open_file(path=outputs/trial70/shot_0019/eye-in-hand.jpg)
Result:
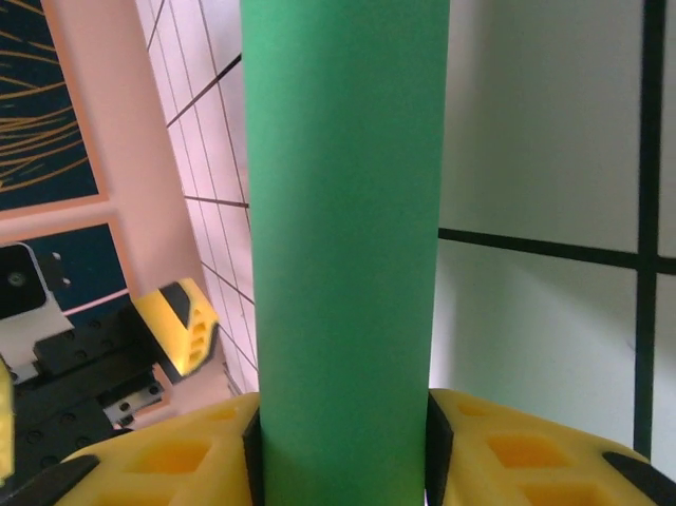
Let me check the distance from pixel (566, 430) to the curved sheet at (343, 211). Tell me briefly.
Approximately 0.053 meters.
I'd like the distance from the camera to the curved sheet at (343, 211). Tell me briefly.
0.062 meters from the camera.
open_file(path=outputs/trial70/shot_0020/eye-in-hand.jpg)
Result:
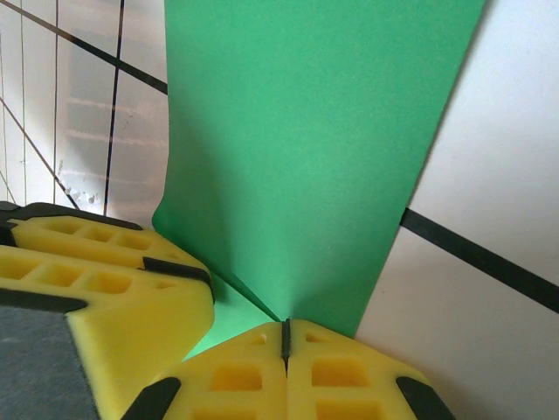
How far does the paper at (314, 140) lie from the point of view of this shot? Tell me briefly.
Maybe 0.085 meters.
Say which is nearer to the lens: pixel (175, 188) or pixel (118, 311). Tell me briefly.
It looks like pixel (118, 311) is nearer.
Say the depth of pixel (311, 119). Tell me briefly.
Estimated at 0.085 meters.
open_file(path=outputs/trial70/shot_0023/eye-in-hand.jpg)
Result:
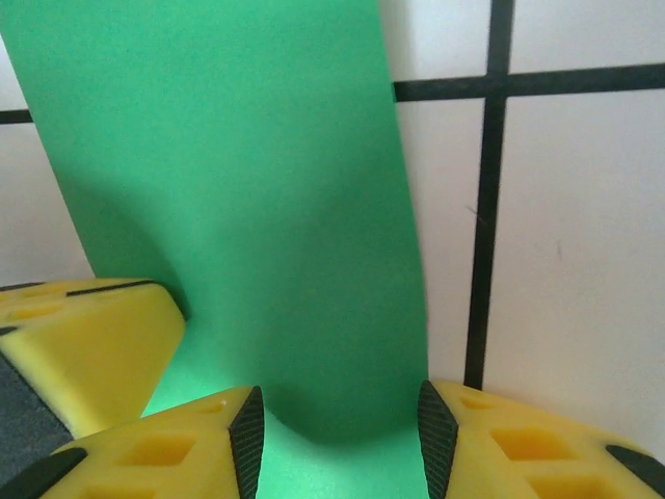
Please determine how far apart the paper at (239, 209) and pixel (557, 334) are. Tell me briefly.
Straight line: 0.075 meters.
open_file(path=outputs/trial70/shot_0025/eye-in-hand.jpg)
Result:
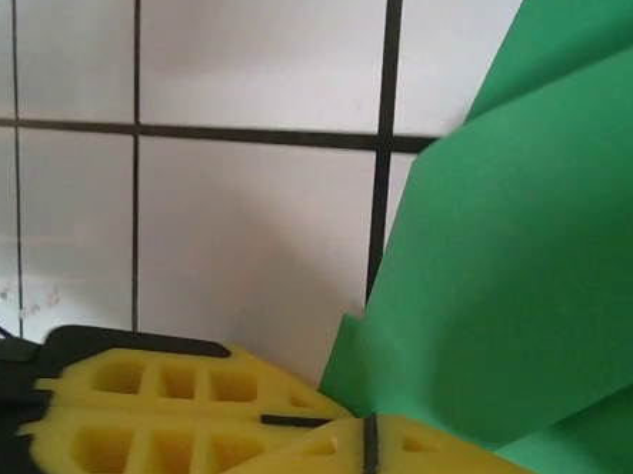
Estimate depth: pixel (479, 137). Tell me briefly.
The depth is 0.096 meters.
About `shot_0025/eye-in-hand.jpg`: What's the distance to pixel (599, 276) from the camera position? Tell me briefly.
Roughly 0.082 meters.
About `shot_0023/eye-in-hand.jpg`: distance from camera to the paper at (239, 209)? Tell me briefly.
The camera is 0.101 meters from the paper at (239, 209).
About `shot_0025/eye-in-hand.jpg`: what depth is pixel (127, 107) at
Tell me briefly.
Roughly 0.188 meters from the viewpoint.
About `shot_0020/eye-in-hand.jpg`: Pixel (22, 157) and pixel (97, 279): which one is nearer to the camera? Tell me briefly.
Pixel (97, 279), it seems.
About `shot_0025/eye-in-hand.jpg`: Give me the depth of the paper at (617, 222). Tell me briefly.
I'd say 0.080 meters.
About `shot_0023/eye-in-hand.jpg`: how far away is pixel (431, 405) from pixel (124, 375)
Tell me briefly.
That's roughly 0.067 meters.
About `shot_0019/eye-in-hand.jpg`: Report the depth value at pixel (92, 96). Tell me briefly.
Its depth is about 0.574 meters.
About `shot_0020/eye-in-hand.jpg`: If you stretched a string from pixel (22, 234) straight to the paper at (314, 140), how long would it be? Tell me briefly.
0.094 meters or so.
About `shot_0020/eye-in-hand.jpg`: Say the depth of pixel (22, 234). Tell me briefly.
Its depth is about 0.105 meters.
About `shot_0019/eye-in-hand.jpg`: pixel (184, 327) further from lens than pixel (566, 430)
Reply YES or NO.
YES
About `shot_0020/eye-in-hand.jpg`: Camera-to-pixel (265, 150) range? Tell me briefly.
I'd say 0.097 meters.
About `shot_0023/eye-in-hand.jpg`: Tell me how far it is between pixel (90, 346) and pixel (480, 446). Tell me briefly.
Approximately 0.078 meters.
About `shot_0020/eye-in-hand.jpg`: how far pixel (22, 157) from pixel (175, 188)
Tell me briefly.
Around 0.293 meters.
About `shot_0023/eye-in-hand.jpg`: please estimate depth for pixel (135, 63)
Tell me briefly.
0.101 meters.
